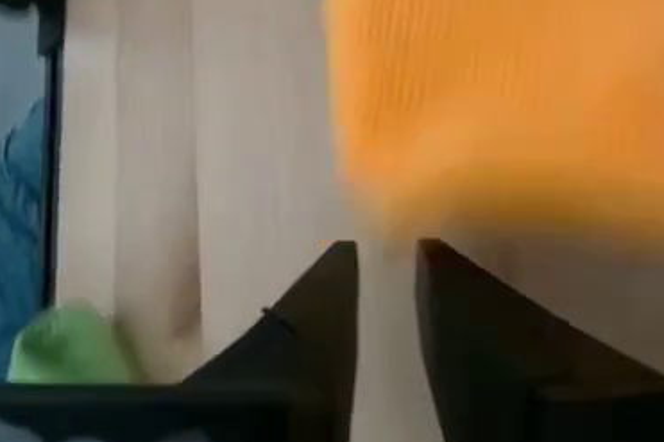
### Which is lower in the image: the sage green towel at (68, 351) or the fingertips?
The sage green towel at (68, 351)

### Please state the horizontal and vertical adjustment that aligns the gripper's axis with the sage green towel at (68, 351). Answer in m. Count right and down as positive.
-0.088, 0.057

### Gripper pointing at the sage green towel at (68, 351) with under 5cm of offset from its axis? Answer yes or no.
No

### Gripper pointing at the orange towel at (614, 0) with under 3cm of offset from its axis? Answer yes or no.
No

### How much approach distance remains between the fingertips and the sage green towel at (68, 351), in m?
0.045

